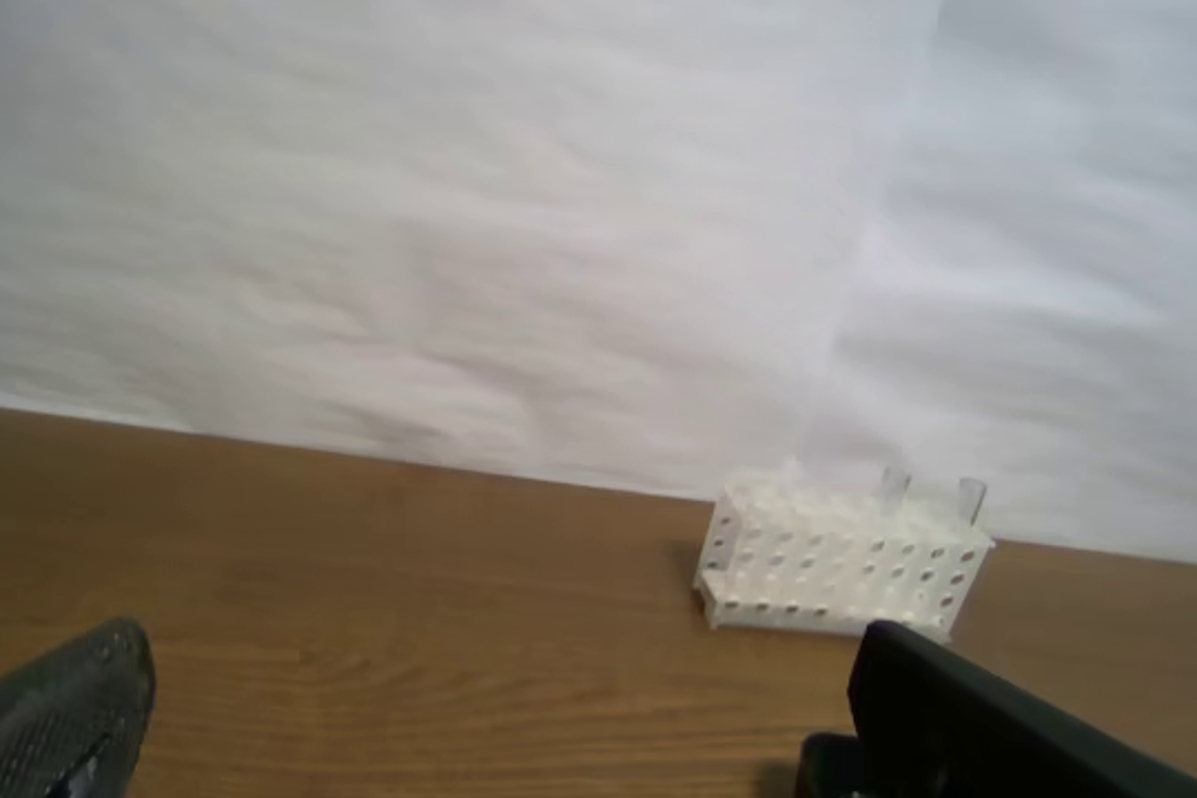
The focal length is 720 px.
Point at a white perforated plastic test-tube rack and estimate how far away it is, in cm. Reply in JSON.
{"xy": [825, 561], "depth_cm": 49.5}
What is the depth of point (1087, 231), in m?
0.578
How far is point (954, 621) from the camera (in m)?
0.514
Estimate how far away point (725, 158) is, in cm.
56.1
